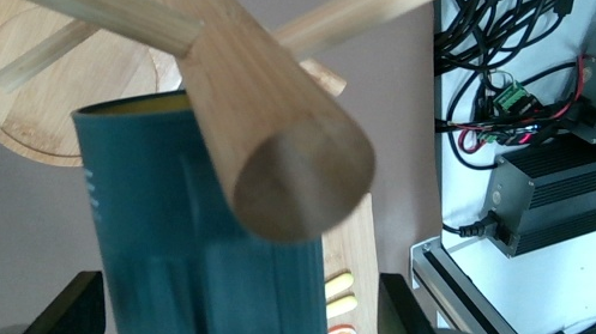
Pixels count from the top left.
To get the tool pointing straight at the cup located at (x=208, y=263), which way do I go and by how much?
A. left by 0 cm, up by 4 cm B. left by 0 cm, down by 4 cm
A
